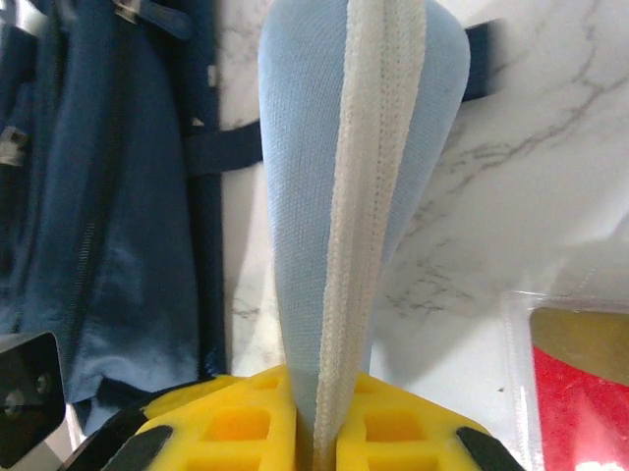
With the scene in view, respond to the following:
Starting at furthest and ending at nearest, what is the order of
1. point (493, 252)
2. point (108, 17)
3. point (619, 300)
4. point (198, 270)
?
point (198, 270) → point (108, 17) → point (493, 252) → point (619, 300)

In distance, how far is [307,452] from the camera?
2.75 inches

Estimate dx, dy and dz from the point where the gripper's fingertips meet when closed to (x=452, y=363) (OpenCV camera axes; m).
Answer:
(0.050, 0.010, 0.048)

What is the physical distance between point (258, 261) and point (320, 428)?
0.16 metres

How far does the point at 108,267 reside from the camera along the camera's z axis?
193 mm

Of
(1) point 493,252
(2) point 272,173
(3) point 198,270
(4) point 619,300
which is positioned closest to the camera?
(2) point 272,173

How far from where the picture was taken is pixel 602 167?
0.10 metres

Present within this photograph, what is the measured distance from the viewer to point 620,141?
101mm

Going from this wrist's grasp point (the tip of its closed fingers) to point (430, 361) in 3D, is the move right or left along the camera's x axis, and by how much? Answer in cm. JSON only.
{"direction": "right", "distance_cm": 4.4}

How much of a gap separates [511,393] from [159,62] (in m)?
0.22

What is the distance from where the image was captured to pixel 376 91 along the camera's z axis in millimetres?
55

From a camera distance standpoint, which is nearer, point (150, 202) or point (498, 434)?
point (498, 434)

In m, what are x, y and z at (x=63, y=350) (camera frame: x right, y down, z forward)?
(-0.132, 0.059, 0.202)

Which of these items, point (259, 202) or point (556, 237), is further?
point (259, 202)

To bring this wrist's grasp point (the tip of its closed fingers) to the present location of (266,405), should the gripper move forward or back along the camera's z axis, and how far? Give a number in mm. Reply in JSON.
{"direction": "back", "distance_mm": 22}

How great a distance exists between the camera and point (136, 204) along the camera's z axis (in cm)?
19.4

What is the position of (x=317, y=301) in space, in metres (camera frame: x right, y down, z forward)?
(0.001, 0.011, 0.065)

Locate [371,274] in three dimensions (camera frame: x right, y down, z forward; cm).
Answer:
(0.9, 0.6, 6.3)

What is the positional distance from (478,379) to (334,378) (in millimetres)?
92

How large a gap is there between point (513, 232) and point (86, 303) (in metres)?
0.20

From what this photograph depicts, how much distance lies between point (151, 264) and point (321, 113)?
0.17 m

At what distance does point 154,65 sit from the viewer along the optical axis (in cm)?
20.2

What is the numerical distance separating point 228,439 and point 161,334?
158 mm

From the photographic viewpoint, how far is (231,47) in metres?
0.22

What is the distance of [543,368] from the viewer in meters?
0.12

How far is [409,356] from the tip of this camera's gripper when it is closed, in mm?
73

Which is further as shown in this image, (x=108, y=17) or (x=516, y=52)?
(x=108, y=17)
